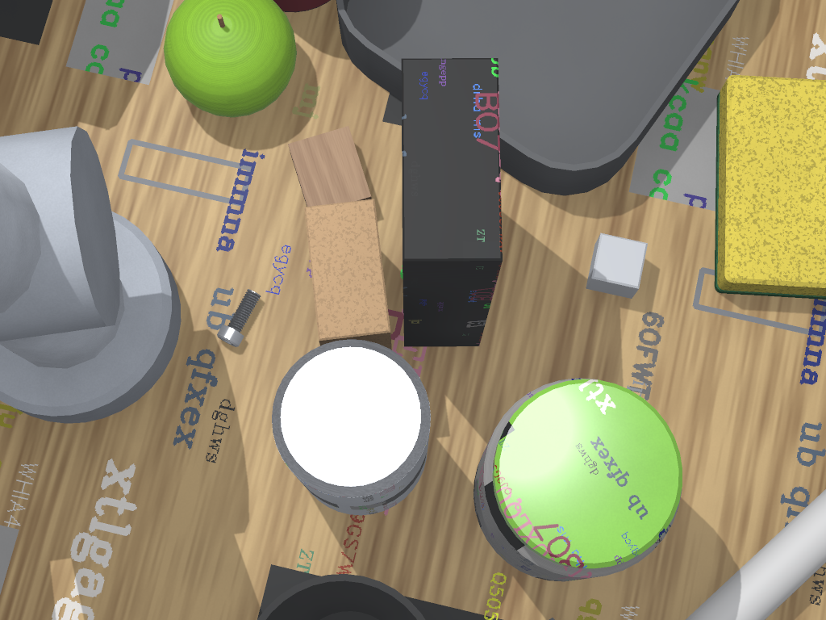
Hey, how wide's the cube at (616, 266)?
a: 0.174 metres
b: 0.048 metres
c: 0.026 metres
d: 0.092 metres
Answer:
c
closer one? the box at (450, 198) / the cube at (616, 266)
a: the cube
b: the box
Answer:
b
Find the depth of the block at (329, 169).
a: 1.487 metres
b: 6.999 metres
c: 0.686 metres
d: 3.226 metres
Answer:
c
The bolt at (239, 320) is how far from the camera?
a: 1.072 metres
b: 0.680 metres
Answer:
b
